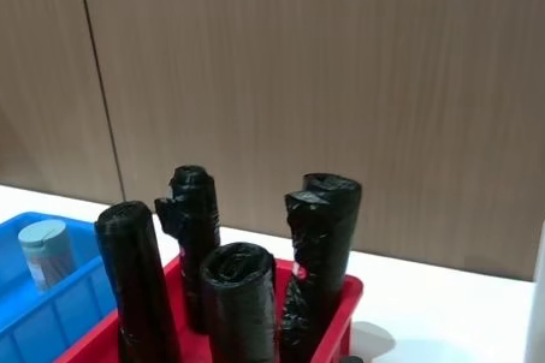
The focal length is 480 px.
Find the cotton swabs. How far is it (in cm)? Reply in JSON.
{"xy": [47, 250], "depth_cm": 48.9}
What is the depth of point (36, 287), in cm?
55.7
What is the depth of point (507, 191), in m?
0.474
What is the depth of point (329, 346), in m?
0.336
